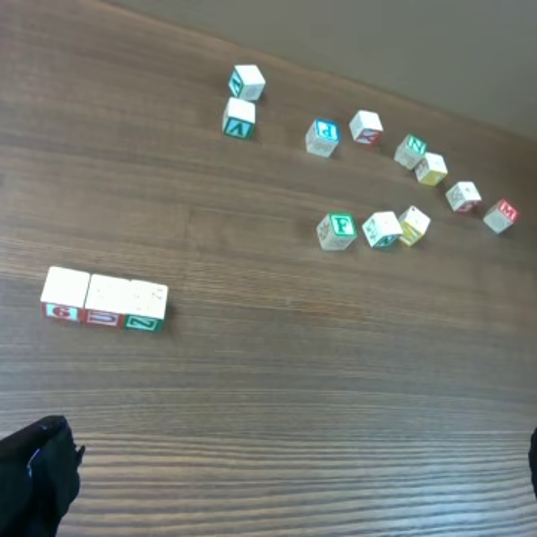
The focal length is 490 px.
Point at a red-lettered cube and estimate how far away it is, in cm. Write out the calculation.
Position in the image: (109, 290)
Edge pixels: (103, 326), (111, 278)
Size in pixels = sqrt((111 - 103)^2 + (326 - 278)^2) = 49 px
True size ≈ 4.1 cm
Depth = focal length * true size / size in pixels = 490 * 4.1 / 49 = 41.0 cm
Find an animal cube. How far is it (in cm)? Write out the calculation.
Position in the image: (66, 282)
Edge pixels: (59, 318), (68, 269)
Size in pixels = sqrt((68 - 59)^2 + (318 - 269)^2) = 50 px
True size ≈ 3.8 cm
Depth = focal length * true size / size in pixels = 490 * 3.8 / 50 = 37.2 cm
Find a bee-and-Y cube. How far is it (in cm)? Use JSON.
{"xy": [464, 199], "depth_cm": 64.8}
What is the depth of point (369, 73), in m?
0.706
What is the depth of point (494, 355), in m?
0.570
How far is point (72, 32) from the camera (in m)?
0.526
